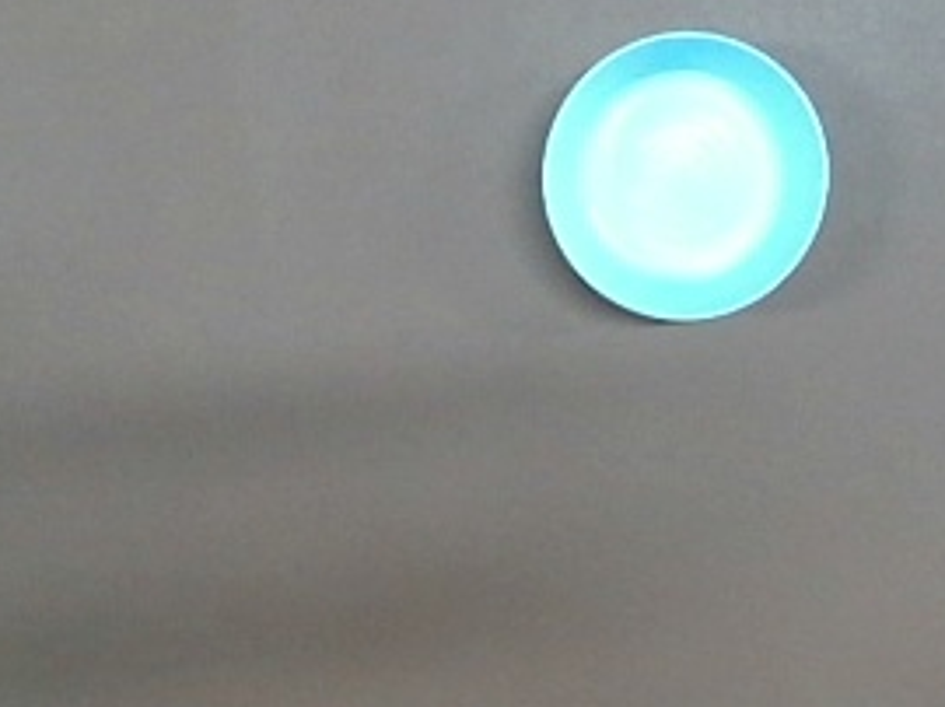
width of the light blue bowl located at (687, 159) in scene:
12.3 cm
